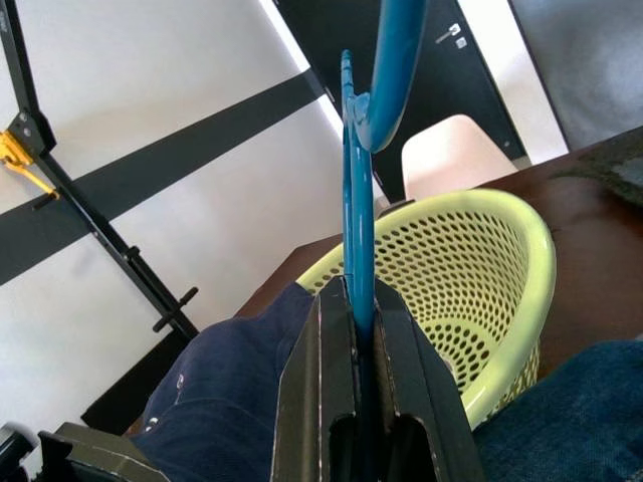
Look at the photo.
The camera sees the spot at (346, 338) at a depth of 0.08 metres.
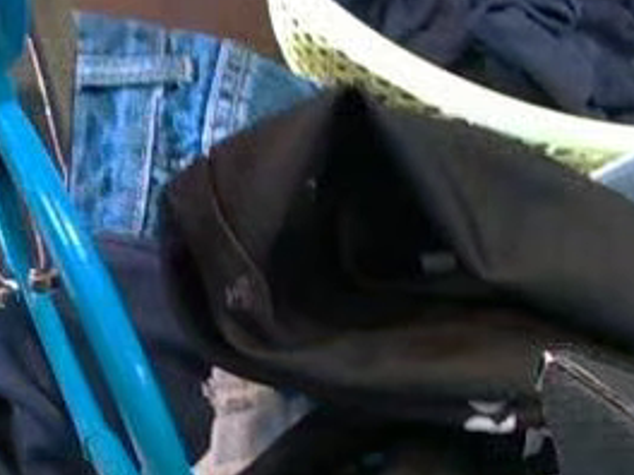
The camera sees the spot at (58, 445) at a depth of 0.22 metres.
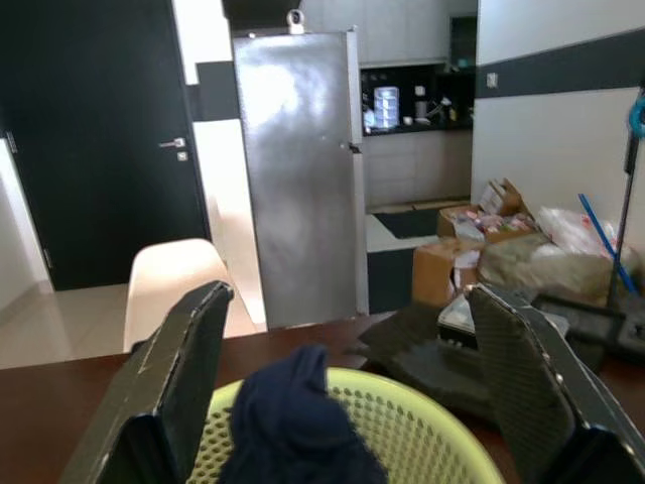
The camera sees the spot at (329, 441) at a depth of 0.40 metres.
